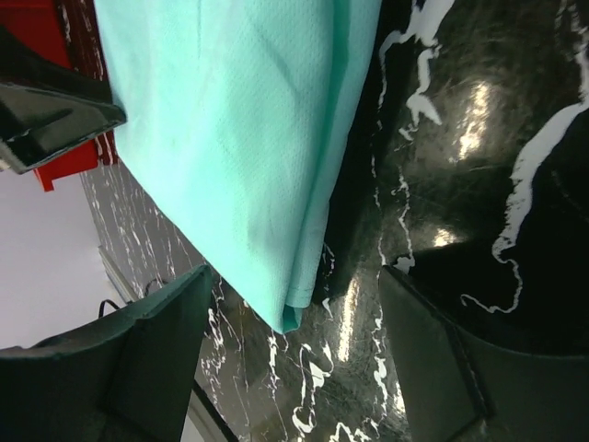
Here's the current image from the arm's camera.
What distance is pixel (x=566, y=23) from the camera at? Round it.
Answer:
I'd estimate 3 in.
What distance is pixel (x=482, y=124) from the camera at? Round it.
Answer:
I'd estimate 4 in.
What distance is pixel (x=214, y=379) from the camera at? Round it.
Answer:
I'd estimate 17 in.
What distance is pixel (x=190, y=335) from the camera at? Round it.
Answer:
I'd estimate 5 in.
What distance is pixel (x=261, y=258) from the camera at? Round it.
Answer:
I'd estimate 7 in.
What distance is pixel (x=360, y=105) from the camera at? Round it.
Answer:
I'd estimate 5 in.
